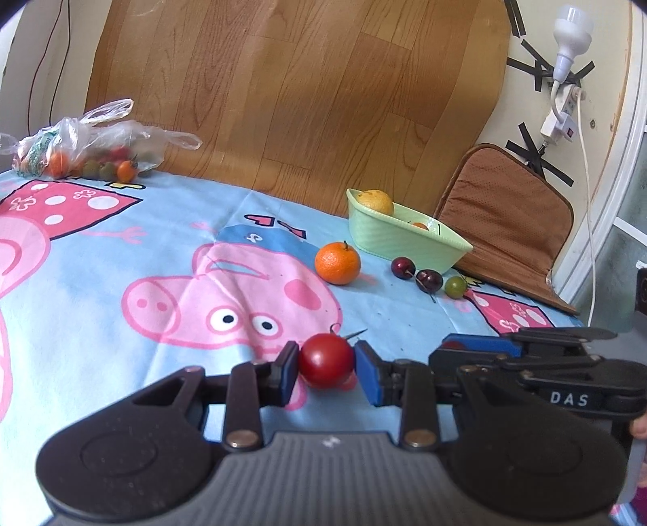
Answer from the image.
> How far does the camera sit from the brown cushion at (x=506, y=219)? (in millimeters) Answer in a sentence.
The distance from the camera to the brown cushion at (x=506, y=219) is 540 millimeters.
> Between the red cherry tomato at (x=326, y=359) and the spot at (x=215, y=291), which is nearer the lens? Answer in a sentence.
Comparing the spot at (x=215, y=291) with the red cherry tomato at (x=326, y=359), the nearer to the camera is the red cherry tomato at (x=326, y=359).
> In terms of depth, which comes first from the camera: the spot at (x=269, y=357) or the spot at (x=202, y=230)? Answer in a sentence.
Between the spot at (x=202, y=230) and the spot at (x=269, y=357), the nearer to the camera turns out to be the spot at (x=269, y=357).
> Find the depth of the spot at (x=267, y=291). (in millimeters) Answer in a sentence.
The estimated depth of the spot at (x=267, y=291) from the camera is 231 millimeters.
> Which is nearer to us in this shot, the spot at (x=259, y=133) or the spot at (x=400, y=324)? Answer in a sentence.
The nearer to the camera, of the spot at (x=259, y=133) and the spot at (x=400, y=324), is the spot at (x=400, y=324).
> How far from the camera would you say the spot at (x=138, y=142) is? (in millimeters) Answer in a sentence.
The spot at (x=138, y=142) lies at roughly 332 millimeters from the camera.
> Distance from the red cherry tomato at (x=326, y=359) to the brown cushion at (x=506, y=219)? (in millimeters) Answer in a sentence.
The distance of the brown cushion at (x=506, y=219) from the red cherry tomato at (x=326, y=359) is about 562 millimeters.
